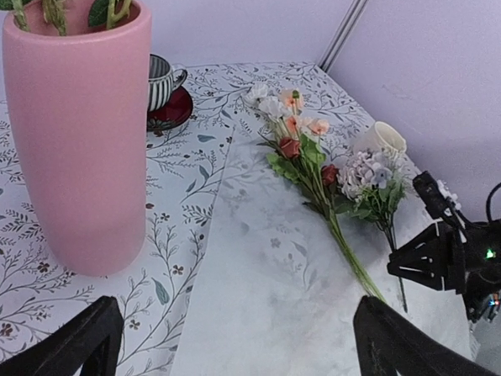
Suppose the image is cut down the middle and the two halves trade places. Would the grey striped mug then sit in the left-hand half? no
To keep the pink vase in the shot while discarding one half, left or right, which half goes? right
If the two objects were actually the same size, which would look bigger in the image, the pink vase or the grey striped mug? the pink vase
